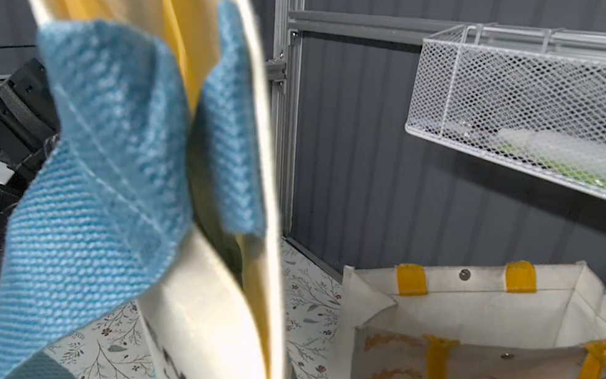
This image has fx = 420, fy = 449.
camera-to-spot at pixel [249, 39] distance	2.6 inches.
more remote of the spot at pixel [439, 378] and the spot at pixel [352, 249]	The spot at pixel [352, 249].
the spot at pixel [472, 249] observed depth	26.6 inches.
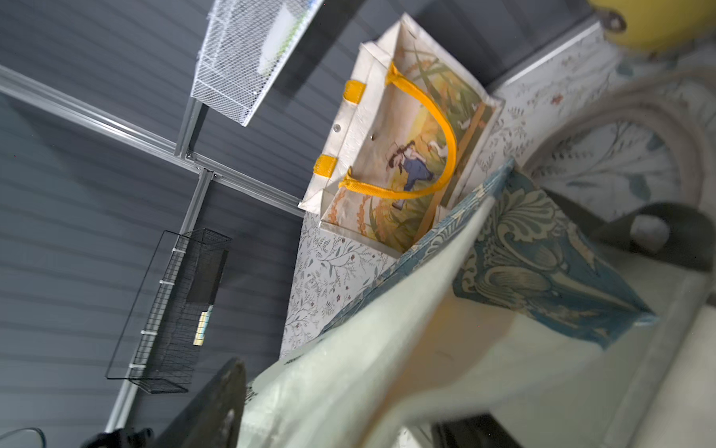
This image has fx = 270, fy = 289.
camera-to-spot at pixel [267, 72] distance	16.8 inches.
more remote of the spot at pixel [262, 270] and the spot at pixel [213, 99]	The spot at pixel [262, 270].
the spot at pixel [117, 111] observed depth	27.0 inches.
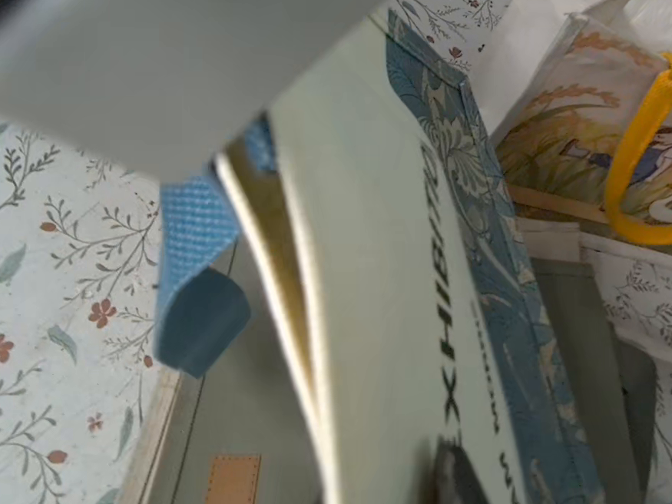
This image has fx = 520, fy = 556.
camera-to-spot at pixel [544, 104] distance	14.5 inches.
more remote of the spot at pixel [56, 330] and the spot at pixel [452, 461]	The spot at pixel [56, 330].
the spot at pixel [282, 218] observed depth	3.3 inches.
